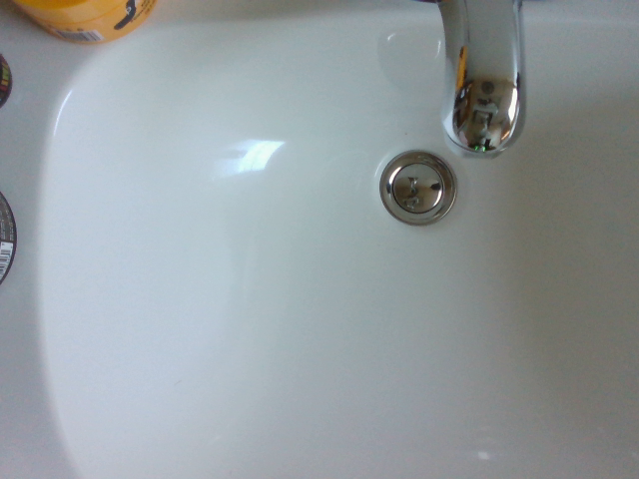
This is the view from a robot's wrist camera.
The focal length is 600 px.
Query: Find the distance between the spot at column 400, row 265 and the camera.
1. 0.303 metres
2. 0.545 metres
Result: 1.
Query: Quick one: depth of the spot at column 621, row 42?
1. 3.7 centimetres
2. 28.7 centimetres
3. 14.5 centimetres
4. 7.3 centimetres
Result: 2.
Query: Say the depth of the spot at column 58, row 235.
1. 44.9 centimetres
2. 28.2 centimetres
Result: 2.
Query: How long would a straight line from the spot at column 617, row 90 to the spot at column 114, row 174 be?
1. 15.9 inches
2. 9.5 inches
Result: 2.
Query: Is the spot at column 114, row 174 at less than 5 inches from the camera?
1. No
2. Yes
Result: 1.
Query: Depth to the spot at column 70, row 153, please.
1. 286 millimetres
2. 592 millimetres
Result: 1.
